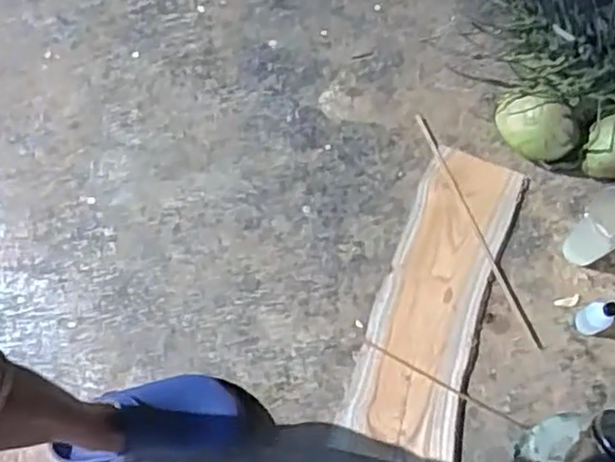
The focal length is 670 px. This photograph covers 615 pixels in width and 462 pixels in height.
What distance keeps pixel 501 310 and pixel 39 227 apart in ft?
2.479

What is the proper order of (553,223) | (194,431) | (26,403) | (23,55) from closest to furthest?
(26,403)
(194,431)
(553,223)
(23,55)

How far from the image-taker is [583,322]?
3.324ft

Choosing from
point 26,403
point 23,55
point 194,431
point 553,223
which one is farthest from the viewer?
point 23,55

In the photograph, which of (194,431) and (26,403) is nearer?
(26,403)

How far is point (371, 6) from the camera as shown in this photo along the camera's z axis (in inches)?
48.11

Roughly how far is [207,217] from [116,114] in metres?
0.243

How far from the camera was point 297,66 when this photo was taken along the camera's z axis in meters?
1.194

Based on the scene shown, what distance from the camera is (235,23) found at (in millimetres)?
1228

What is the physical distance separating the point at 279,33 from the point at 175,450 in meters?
0.727

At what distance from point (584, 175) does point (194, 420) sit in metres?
0.732

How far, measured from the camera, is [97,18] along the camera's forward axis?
1.243 m

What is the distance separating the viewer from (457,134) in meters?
1.155

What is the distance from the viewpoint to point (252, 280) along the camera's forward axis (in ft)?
3.547

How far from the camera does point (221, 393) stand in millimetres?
1006

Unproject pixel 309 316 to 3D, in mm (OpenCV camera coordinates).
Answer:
(5, 133, 1062)

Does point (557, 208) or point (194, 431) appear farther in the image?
point (557, 208)

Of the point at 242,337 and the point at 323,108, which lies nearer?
the point at 242,337

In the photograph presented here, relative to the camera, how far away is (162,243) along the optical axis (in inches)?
43.27

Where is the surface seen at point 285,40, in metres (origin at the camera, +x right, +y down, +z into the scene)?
(-0.039, -0.351, 1.227)

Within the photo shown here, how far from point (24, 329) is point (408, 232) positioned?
61.6cm

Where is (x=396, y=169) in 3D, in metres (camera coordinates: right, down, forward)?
(0.152, -0.105, 1.129)

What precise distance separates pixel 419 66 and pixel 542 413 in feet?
2.035
